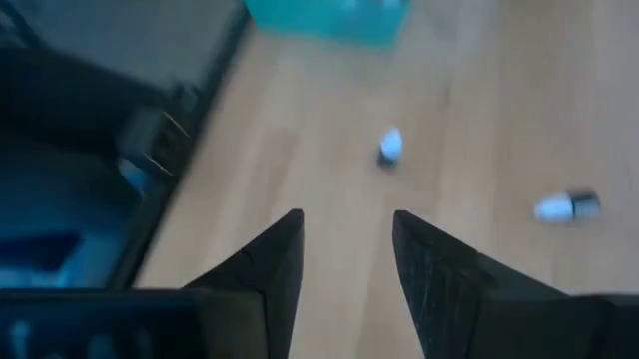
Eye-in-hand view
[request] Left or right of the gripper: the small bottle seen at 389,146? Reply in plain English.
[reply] To grasp the small bottle seen at 389,146, the jaws have to slide right.
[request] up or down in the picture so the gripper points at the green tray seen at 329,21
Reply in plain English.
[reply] Per the wrist feed, pointing the jaws at the green tray seen at 329,21 needs a move up.
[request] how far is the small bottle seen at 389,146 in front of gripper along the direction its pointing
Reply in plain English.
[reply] The approach depth from the fingertips to the small bottle seen at 389,146 is about 0.173 m.
